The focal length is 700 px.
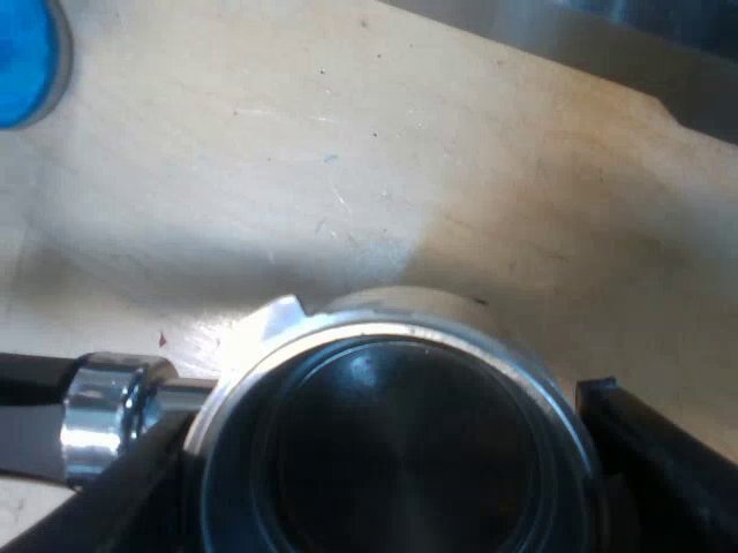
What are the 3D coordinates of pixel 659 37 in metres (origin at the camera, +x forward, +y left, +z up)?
(0.144, -0.057, 0.051)

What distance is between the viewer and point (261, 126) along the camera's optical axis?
212 mm

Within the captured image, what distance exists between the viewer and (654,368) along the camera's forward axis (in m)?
0.203

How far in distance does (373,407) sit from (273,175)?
0.114 meters

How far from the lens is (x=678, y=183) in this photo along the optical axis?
0.195 m

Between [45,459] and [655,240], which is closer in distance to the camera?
[45,459]

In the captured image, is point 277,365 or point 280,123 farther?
point 280,123

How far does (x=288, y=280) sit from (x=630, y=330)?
102mm

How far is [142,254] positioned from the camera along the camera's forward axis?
0.737ft

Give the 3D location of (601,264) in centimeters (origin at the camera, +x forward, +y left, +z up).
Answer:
(20.1, -6.3, 0.7)

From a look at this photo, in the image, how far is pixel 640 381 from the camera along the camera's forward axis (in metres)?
0.204

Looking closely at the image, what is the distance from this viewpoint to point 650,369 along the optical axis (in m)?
0.203

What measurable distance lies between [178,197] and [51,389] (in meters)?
0.098

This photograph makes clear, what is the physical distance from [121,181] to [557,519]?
0.562ft

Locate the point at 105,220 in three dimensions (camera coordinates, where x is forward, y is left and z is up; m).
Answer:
(0.225, 0.087, 0.022)

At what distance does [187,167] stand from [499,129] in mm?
95

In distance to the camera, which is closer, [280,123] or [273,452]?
[273,452]

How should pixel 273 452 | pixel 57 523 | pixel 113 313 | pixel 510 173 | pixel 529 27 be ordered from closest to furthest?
pixel 57 523, pixel 273 452, pixel 529 27, pixel 510 173, pixel 113 313

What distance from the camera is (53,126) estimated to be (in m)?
0.224

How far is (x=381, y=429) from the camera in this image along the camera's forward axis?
0.390 ft

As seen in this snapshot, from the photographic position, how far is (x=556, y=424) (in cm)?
9.8

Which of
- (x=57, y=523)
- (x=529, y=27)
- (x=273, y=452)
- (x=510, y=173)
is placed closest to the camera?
(x=57, y=523)

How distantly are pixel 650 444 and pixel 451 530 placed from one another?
0.043 m
